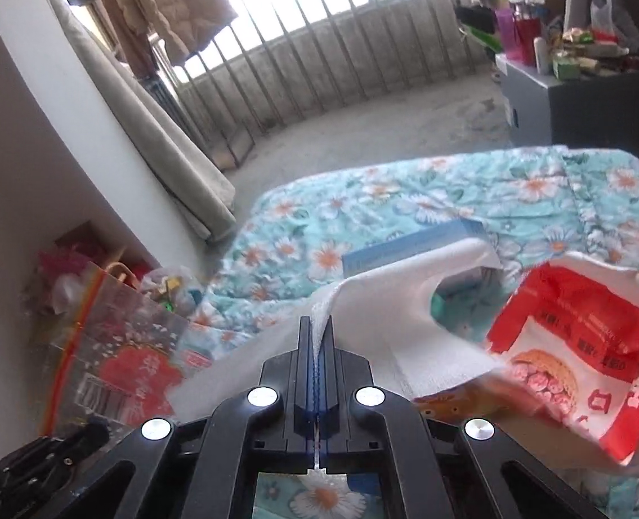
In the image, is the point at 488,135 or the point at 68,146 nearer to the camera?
the point at 68,146

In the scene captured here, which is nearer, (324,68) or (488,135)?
(488,135)

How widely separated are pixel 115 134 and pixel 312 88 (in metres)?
1.405

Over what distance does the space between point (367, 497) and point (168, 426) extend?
22.4 cm

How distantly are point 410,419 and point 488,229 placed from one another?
0.328 m

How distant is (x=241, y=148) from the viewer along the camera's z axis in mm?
2187

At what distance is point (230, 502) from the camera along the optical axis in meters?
0.050

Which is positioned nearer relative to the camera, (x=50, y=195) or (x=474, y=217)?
(x=474, y=217)

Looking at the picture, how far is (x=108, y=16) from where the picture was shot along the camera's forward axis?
1.192 metres

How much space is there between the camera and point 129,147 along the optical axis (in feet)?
3.943

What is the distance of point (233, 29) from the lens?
1.833m

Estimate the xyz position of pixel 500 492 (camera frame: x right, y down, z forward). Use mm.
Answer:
(34, 45, 49)

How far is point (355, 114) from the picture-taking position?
6.475 feet

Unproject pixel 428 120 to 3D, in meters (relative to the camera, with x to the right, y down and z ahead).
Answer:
(0.553, -0.703, 1.597)

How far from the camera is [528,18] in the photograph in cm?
67.2

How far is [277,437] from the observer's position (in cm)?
7.3

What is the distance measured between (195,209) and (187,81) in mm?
1325

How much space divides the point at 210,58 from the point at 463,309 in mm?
2380

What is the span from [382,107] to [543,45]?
130.9 centimetres

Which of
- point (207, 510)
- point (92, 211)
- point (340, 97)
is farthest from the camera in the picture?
point (340, 97)

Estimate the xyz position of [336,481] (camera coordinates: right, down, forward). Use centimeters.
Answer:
(1.3, 18.1, 24.0)

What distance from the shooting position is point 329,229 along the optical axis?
0.458 metres

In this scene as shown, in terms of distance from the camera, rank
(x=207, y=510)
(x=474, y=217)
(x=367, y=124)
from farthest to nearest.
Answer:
(x=367, y=124)
(x=474, y=217)
(x=207, y=510)
